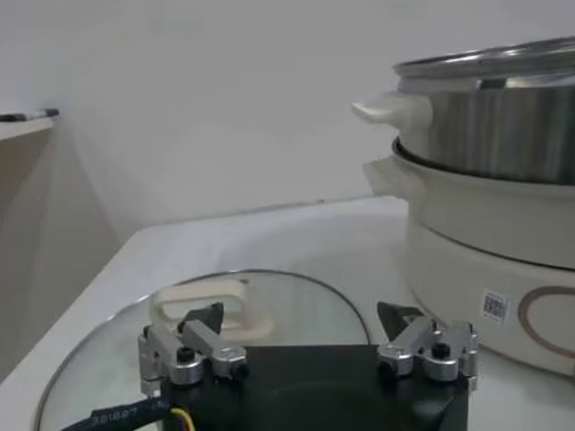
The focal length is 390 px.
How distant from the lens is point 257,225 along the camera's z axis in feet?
2.032

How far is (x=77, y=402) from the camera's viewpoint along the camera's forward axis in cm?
30.7

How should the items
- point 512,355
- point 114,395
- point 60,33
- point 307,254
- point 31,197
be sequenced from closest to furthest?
point 512,355 → point 114,395 → point 307,254 → point 60,33 → point 31,197

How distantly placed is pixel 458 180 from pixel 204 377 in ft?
0.692

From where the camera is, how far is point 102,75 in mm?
597

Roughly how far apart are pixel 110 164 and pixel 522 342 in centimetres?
62.4

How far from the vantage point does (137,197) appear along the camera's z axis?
66.7 cm

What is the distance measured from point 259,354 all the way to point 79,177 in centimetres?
61.0

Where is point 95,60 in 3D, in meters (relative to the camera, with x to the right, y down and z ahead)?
(-0.298, -0.240, 0.589)

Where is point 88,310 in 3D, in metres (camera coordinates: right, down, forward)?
(-0.233, 0.112, 0.443)

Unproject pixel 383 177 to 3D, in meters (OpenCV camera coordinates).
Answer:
(0.084, -0.033, 0.339)

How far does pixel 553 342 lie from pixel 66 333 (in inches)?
17.48

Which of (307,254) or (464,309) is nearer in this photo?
(464,309)

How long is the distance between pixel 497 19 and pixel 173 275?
593mm

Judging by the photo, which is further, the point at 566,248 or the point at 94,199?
the point at 94,199

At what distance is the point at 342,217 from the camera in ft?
1.983

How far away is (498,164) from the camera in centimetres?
24.8

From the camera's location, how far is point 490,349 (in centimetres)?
30.9

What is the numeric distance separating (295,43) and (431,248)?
1.323 feet

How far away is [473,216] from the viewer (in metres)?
0.276

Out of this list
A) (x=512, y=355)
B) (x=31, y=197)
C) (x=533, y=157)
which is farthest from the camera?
(x=31, y=197)

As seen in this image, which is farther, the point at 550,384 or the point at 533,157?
the point at 550,384

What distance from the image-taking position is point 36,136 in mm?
627
